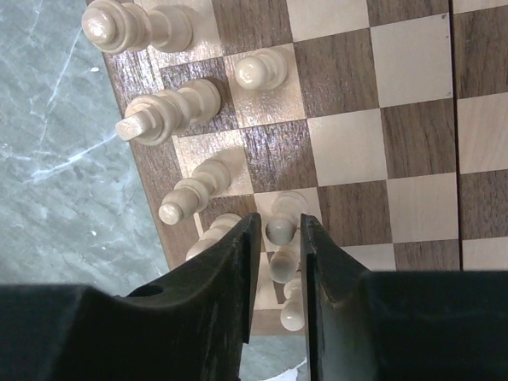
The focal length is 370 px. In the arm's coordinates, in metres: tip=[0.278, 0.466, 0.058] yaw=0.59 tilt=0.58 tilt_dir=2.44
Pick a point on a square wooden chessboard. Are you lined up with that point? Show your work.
Square wooden chessboard: pixel (452, 135)
Going straight down, the gripper lands at: (289, 202)
Offset right in the picture: about 0.066 m
Offset up in the picture: about 0.033 m
Picture right, in the arm's axes = (cos(yaw), sin(yaw)) = (cos(0.59), sin(0.59)) = (0.831, 0.556)
Picture up, in the arm's axes = (-sin(yaw), cos(yaw)) = (-0.556, 0.831)
Move = offset right * picture right + offset up * picture up = 0.066 * (0.831, 0.556) + 0.033 * (-0.556, 0.831) = (0.036, 0.064) m
Goal = tip + move = (0.278, 0.466) + (0.036, 0.064) = (0.314, 0.530) m
Distance to move = sqrt(0.036^2 + 0.064^2) = 0.073 m
Lined up (within 0.02 m)? 0.073 >= 0.02, so no
